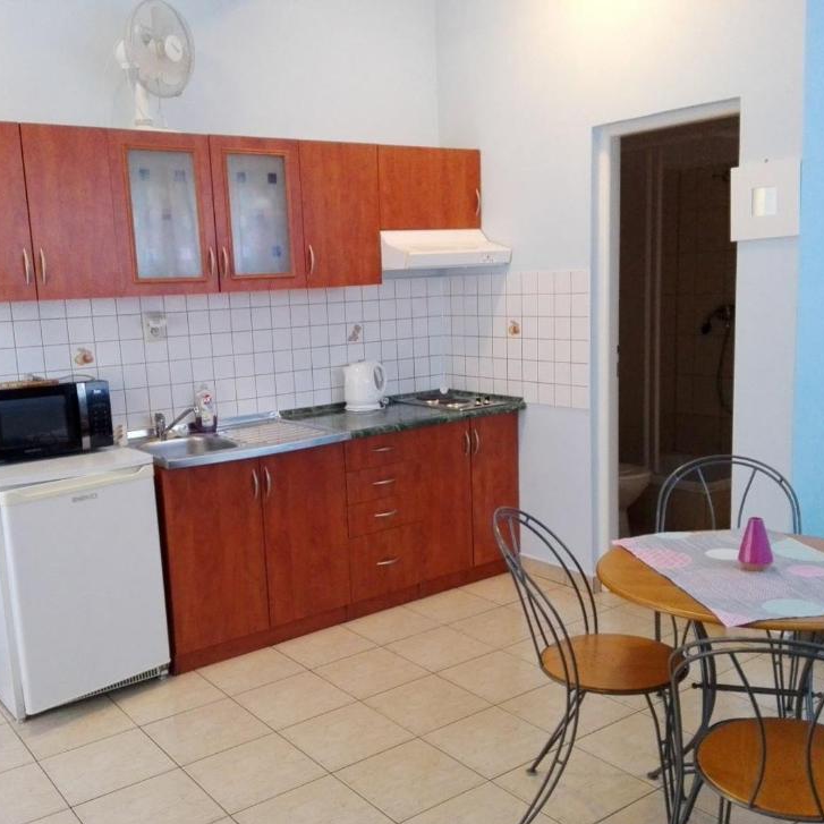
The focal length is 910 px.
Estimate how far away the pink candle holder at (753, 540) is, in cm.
224.4
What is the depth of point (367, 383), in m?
4.375
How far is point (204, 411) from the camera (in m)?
3.943
